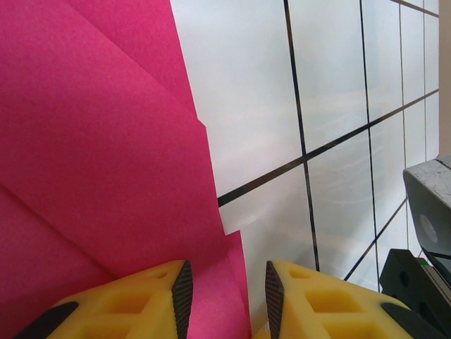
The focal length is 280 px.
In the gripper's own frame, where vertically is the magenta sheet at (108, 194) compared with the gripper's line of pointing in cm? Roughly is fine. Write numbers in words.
three centimetres up
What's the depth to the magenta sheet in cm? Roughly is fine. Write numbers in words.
eight centimetres
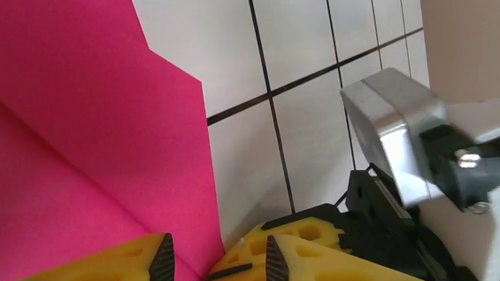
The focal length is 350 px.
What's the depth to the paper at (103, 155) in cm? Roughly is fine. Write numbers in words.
thirteen centimetres
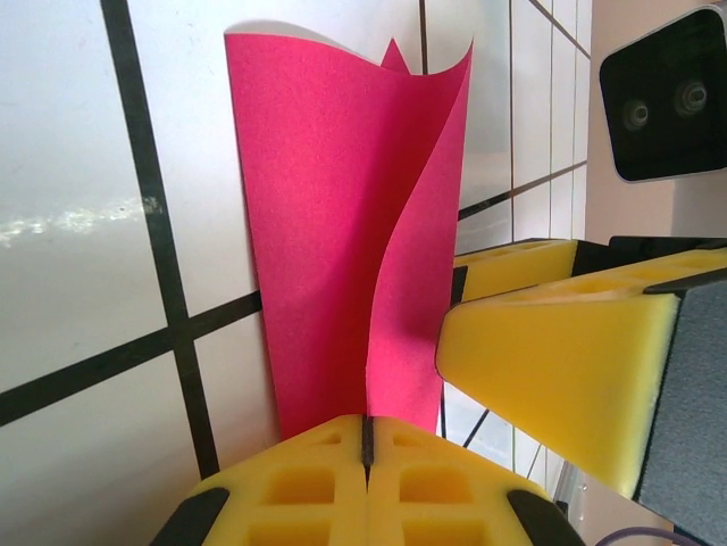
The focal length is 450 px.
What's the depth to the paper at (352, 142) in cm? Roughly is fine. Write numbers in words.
ten centimetres
